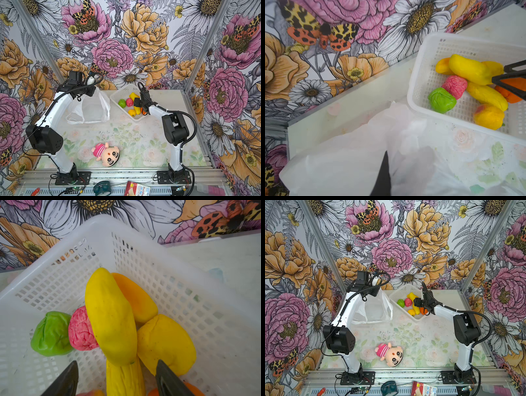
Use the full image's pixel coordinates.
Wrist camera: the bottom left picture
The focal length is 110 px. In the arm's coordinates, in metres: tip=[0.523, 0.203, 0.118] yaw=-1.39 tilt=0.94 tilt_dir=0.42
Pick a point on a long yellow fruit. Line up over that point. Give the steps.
Long yellow fruit: pixel (122, 379)
Where the gripper would land: (123, 365)
Gap right in the picture ≈ -0.008 m
Gap up in the picture ≈ -0.016 m
Picture right, in the arm's axes = (cos(yaw), sin(yaw)) = (cos(-1.39), sin(-1.39)) = (0.180, -0.984)
Picture up, in the arm's axes = (-sin(yaw), cos(yaw)) = (0.984, 0.180)
Move = gap right · picture right + gap up · picture up = -0.008 · (0.180, -0.984) + (-0.016) · (0.984, 0.180) = (-0.017, 0.005) m
New position = tip + move = (0.523, 0.203) + (-0.017, 0.005) = (0.506, 0.208) m
Distance to move = √((-0.017)² + 0.005²) = 0.018 m
Already lined up (within 0.02 m)? 0.018 < 0.02, so yes
